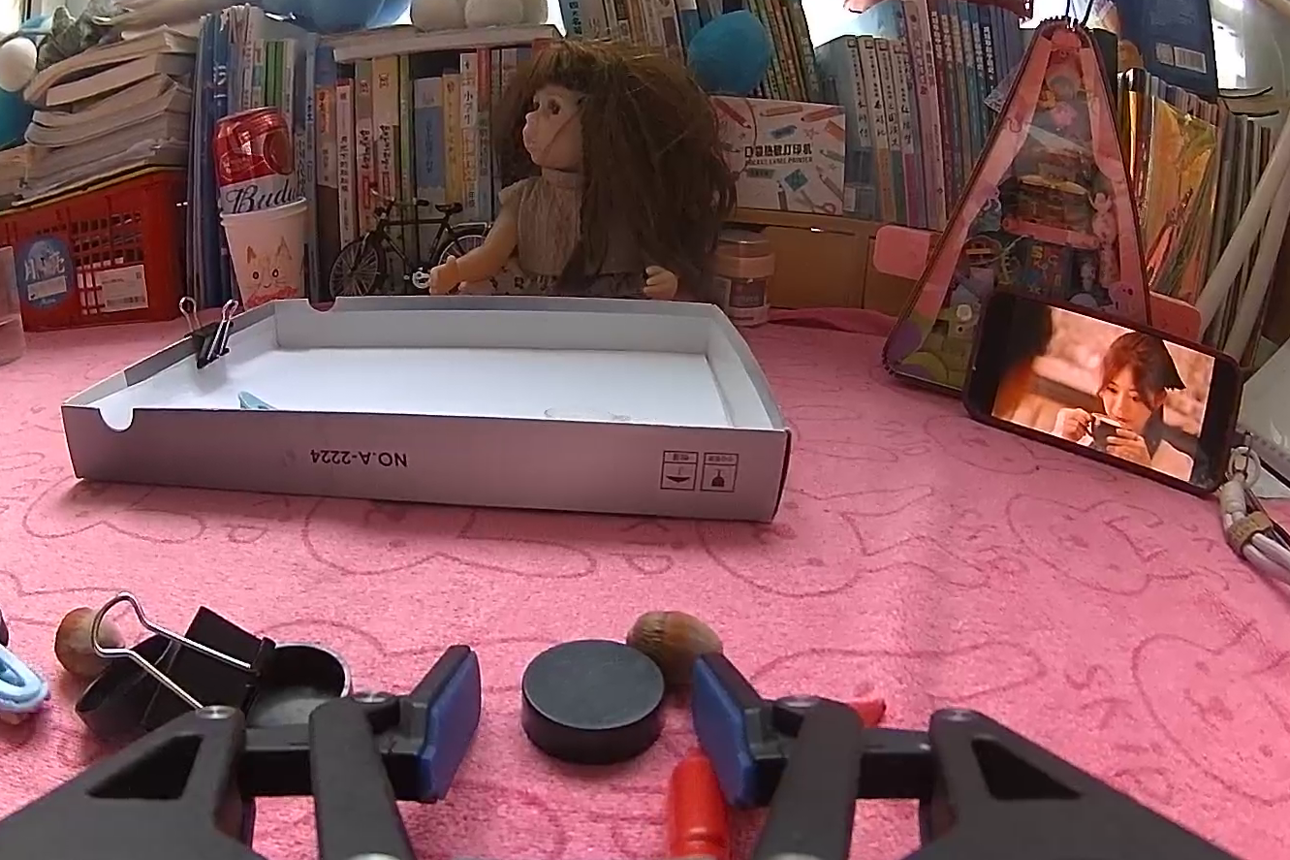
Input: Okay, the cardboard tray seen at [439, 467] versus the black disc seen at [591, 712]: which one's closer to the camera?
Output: black disc
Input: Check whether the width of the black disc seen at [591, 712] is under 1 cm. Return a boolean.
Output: false
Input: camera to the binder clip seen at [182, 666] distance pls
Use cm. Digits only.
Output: 14.2
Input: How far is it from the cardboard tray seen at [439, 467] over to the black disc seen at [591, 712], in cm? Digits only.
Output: 12.7
